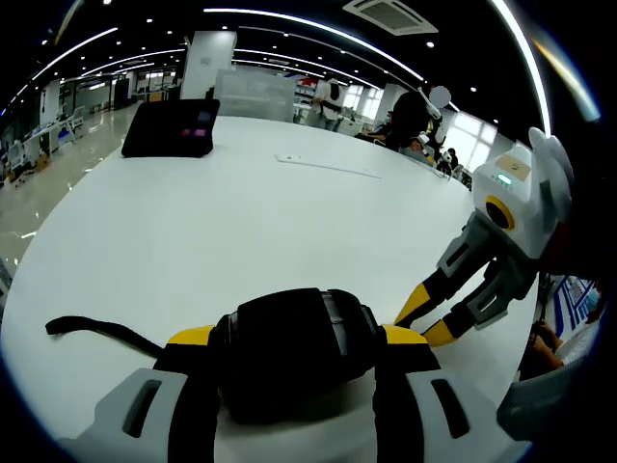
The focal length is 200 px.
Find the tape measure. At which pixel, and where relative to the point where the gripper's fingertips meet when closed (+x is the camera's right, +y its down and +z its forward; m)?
(289, 357), offset (-0.010, -0.009, -0.043)

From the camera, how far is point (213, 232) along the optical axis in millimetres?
219

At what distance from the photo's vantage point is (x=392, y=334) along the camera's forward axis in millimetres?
90

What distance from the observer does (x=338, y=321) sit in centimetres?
8.4

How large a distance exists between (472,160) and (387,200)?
19.766 feet

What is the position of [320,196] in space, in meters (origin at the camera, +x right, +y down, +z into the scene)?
(0.028, -0.070, 0.357)

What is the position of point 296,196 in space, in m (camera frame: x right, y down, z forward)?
(-0.014, -0.066, 0.335)

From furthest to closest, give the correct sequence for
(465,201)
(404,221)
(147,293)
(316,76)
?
(316,76)
(465,201)
(404,221)
(147,293)

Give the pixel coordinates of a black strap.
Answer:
(97,326)

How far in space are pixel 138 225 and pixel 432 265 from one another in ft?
1.395

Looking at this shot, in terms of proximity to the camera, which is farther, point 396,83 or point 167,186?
point 396,83

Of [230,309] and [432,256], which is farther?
[432,256]

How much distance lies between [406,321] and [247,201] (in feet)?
0.837

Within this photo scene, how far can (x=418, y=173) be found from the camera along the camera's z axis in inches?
35.26

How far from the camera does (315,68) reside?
4.930m

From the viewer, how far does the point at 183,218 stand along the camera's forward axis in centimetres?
22.3

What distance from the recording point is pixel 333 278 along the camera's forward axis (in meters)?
0.214

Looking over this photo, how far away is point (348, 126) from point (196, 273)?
3527 millimetres

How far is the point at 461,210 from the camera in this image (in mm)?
638
